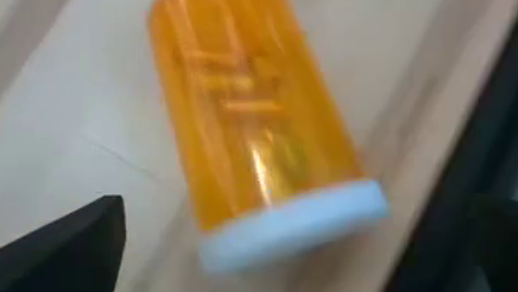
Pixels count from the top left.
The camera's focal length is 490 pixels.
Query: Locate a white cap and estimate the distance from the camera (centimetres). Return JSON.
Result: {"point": [293, 225], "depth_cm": 9.8}
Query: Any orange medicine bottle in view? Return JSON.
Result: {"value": true}
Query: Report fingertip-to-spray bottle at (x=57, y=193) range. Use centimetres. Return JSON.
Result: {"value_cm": null}
